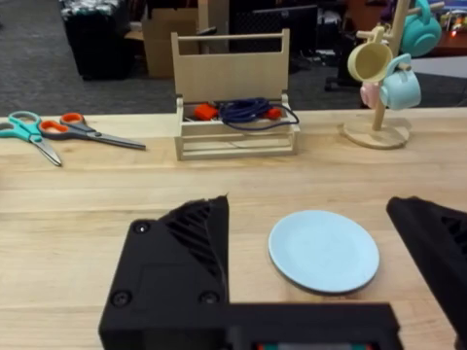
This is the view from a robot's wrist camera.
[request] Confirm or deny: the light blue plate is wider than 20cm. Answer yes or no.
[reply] No.
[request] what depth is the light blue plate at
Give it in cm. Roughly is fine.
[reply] 38
